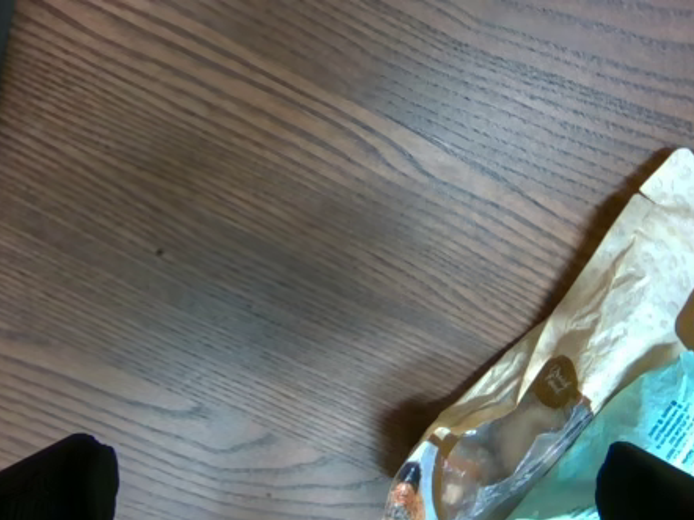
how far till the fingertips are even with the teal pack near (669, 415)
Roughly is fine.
~85 mm.
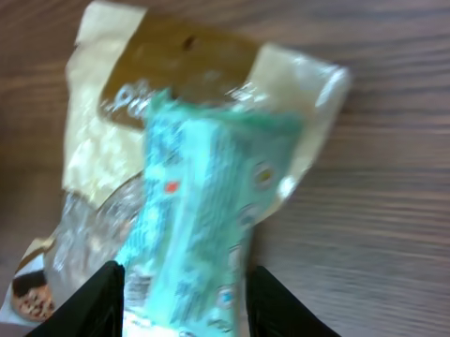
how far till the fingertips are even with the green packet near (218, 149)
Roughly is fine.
~47 mm.
